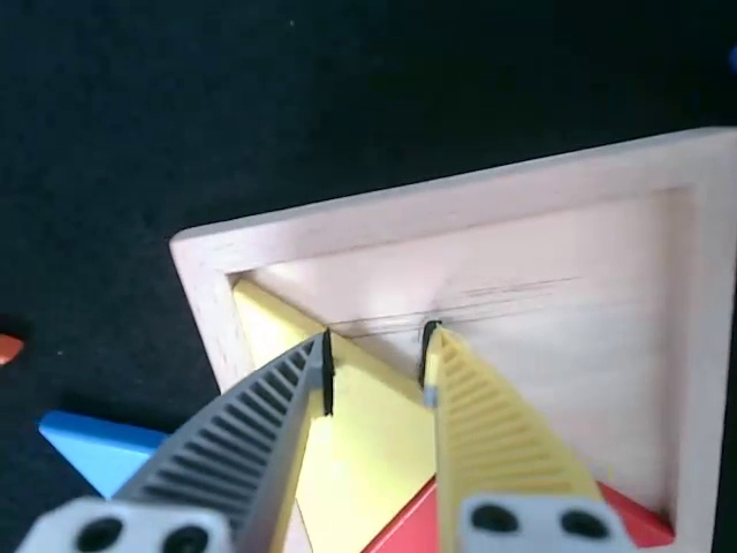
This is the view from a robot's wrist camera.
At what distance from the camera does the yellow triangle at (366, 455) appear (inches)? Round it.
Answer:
5 in.
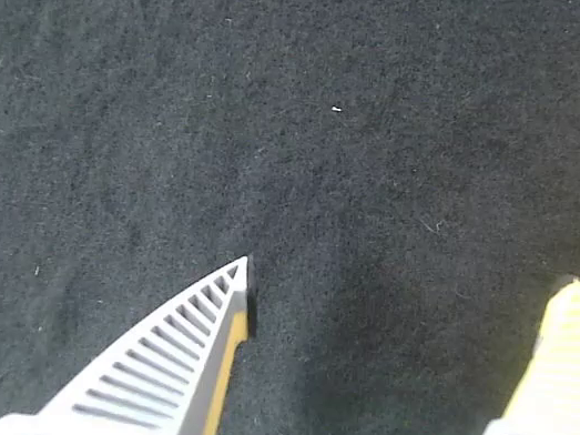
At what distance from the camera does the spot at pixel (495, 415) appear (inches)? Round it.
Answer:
6 in.
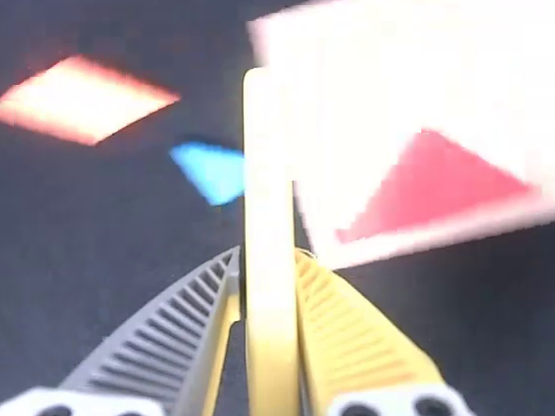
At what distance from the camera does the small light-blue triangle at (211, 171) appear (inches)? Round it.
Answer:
8 in.
